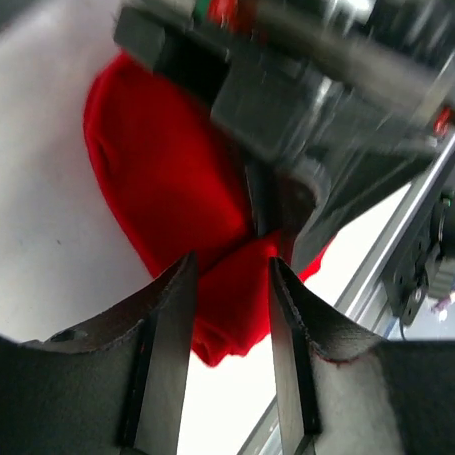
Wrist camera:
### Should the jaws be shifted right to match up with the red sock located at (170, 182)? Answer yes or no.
No.

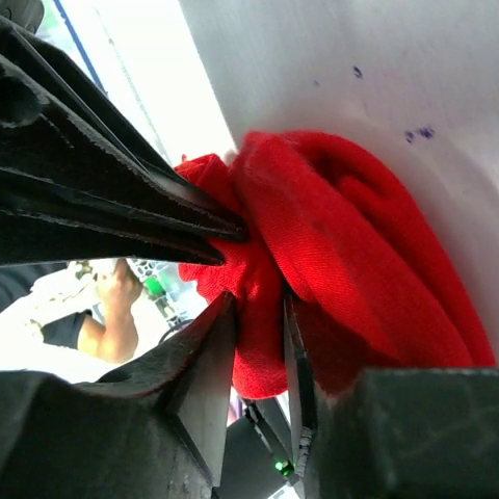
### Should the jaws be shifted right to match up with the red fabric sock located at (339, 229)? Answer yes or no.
Yes.

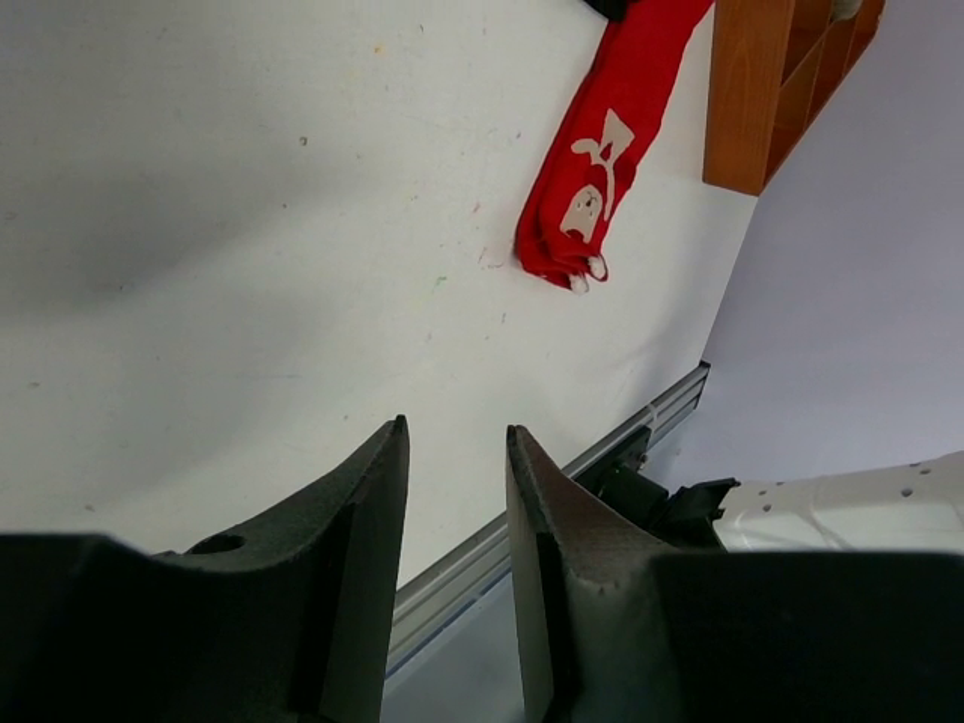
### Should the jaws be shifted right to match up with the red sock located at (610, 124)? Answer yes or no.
Yes.

